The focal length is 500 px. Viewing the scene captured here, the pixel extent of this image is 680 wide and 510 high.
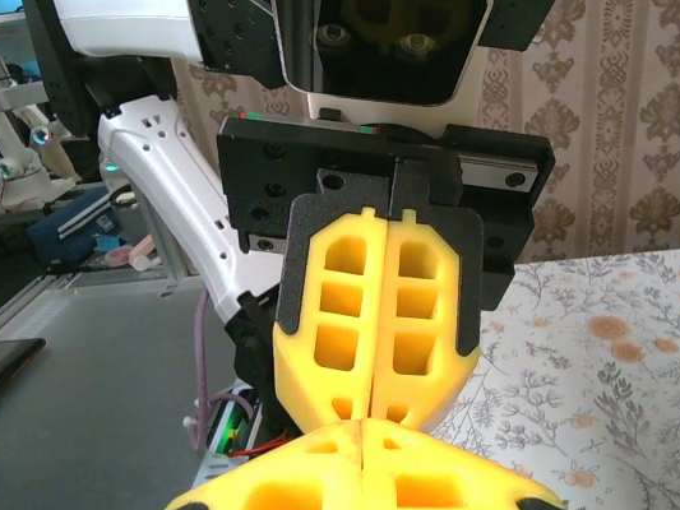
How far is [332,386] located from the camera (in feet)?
0.373

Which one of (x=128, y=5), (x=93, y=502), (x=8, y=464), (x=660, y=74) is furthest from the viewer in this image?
(x=660, y=74)

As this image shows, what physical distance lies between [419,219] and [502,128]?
566 millimetres

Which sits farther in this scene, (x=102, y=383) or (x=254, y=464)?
(x=102, y=383)

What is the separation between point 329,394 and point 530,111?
2.000 feet

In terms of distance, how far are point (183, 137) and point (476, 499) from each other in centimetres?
41.8

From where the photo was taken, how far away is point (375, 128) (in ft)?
0.518

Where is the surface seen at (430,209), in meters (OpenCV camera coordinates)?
(0.024, -0.012, 0.134)

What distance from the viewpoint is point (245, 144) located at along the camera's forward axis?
0.143 m

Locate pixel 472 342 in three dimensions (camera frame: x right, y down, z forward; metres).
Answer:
(0.032, 0.021, 0.120)

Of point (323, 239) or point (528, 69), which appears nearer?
point (323, 239)

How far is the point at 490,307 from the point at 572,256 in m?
0.606

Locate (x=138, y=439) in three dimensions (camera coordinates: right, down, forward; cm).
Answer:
(-20.1, 18.4, 49.9)

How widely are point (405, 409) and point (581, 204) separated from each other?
0.658 metres

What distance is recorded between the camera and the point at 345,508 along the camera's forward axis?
0.204 feet

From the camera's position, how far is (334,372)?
0.115 metres

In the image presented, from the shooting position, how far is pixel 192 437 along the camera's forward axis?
48.0 centimetres

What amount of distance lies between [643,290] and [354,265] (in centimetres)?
54.9

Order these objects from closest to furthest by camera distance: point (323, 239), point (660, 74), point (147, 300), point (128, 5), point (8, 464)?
point (323, 239) → point (128, 5) → point (8, 464) → point (660, 74) → point (147, 300)

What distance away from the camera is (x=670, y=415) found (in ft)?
1.340

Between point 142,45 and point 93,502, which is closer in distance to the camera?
point 142,45

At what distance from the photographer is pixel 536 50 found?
0.592 m

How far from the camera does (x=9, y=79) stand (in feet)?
2.416
